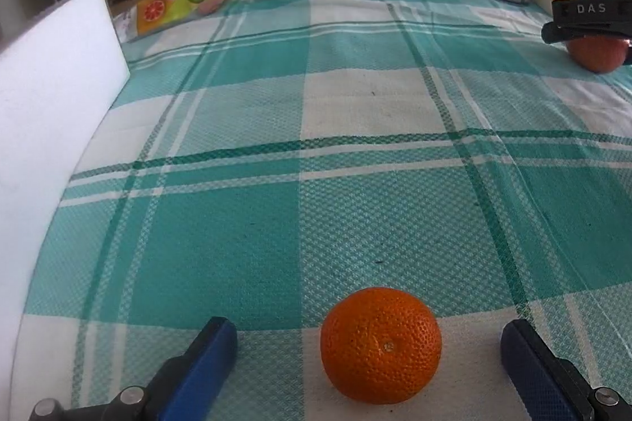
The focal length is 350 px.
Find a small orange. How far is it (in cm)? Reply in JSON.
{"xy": [381, 343], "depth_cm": 8.7}
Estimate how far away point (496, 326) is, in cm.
11.4
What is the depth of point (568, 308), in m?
0.117
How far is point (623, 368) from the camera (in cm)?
9.9
